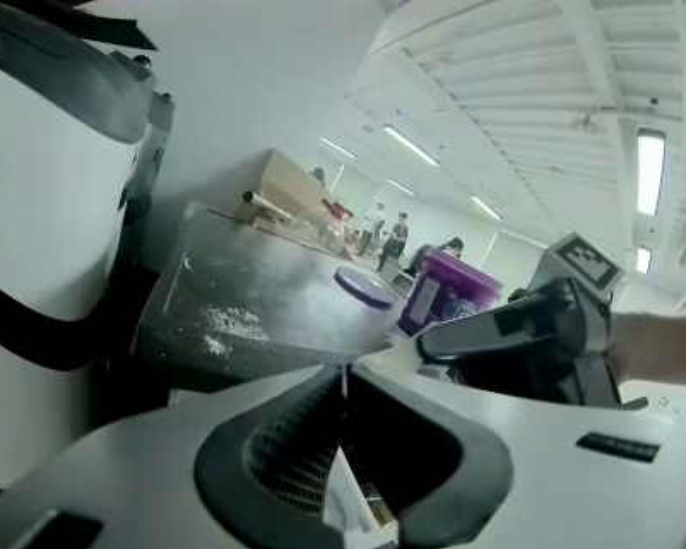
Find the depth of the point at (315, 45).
46.1 in
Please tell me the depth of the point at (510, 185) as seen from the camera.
141.5 in
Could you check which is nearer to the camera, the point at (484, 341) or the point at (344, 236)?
The point at (484, 341)
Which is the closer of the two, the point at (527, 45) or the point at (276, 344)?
The point at (276, 344)
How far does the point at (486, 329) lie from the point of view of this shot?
6.9 in
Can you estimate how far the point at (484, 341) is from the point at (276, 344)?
7.8 in
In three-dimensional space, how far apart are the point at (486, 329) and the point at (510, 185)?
178.6 in
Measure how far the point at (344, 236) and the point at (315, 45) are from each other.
46.8 in
